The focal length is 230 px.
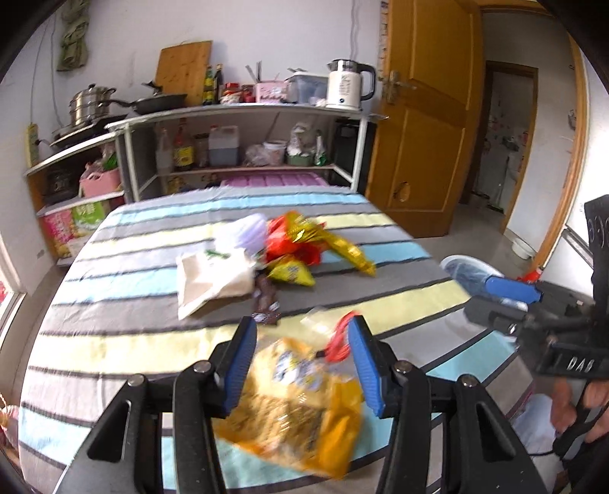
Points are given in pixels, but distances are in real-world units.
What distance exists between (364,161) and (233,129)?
70.7 centimetres

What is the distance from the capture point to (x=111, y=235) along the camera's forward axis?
320 mm

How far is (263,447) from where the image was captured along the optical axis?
117mm

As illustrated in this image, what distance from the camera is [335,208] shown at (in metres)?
0.45

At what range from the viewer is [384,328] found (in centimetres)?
22.4

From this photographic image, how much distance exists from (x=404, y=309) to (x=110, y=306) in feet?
1.14

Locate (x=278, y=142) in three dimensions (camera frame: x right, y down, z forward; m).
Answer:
(-0.129, -0.668, 1.196)

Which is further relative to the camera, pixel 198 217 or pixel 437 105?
pixel 437 105

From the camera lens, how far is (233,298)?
242 mm

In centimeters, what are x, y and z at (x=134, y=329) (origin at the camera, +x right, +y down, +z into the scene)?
(-17.1, 7.1, 18.8)

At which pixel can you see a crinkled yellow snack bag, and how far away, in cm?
(293,403), 14.4 cm

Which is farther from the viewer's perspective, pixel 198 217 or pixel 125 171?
pixel 125 171

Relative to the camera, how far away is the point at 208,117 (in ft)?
3.33

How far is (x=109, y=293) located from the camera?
0.22m

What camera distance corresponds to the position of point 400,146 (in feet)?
3.41

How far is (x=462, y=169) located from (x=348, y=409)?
167.8 cm

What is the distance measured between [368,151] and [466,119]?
77.2 centimetres

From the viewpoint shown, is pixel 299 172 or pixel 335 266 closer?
pixel 335 266
